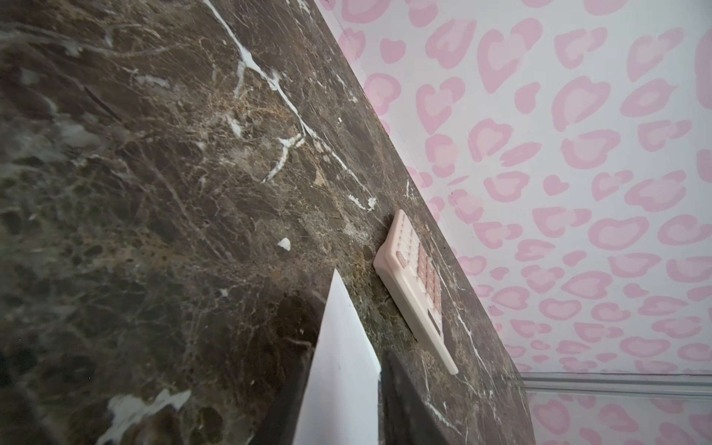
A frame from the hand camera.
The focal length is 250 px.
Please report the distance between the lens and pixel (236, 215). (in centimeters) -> 15.3
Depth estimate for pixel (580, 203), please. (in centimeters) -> 40.8
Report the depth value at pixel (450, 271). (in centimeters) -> 43.9
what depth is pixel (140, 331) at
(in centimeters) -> 10.4
